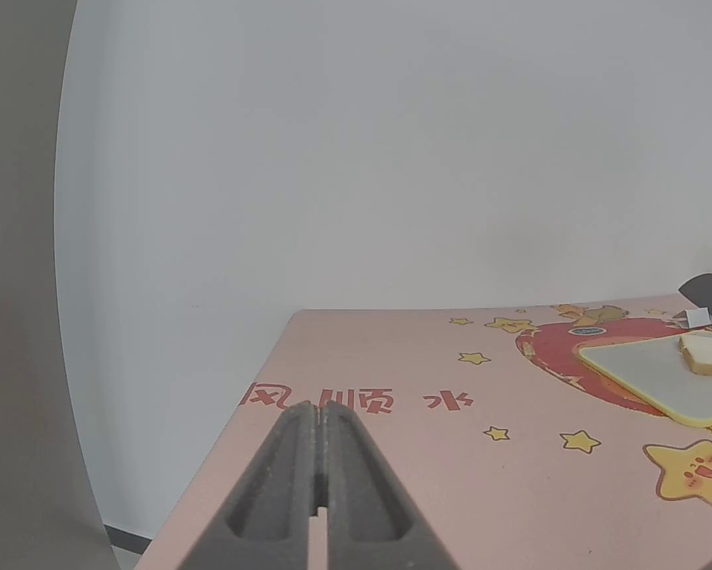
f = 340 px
Q1. Looking at this photo, what's the depth of the surface at (390, 132), in mm? No need to be exact. Answer in a sentence.
A1. Along the camera's viewing axis, the surface at (390, 132) is 557 mm out.

Q2. Is the surface at (375, 320) farther from the camera than the surface at (502, 456), or is it the other way around? Answer in a sentence.
A2. Comparing the surface at (502, 456) and the surface at (375, 320), the more distant object is the surface at (375, 320).

Q3. What is the distance between the camera and the surface at (544, 369), in mm? No need to be exact. Answer in a sentence.
A3. The distance between the lens and the surface at (544, 369) is 336 mm.

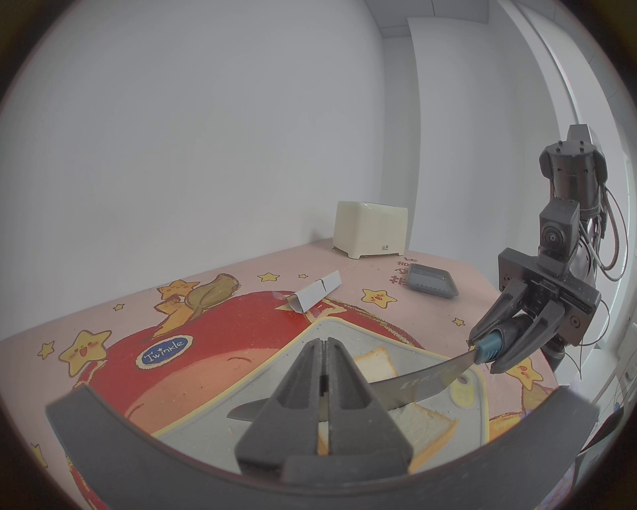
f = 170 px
Q4. Looking at this photo, what's the depth of the surface at (361, 267), in mm? No need to be exact. Answer in a sentence.
A4. Along the camera's viewing axis, the surface at (361, 267) is 397 mm out.

Q5. Is the surface at (244, 188) farther from the camera than the surface at (358, 337), or is it the other way around? Answer in a sentence.
A5. Comparing the surface at (358, 337) and the surface at (244, 188), the more distant object is the surface at (244, 188).

Q6. What is the distance between the camera and the surface at (329, 114), in mm? No need to be exact. Answer in a sentence.
A6. The distance between the lens and the surface at (329, 114) is 532 mm.

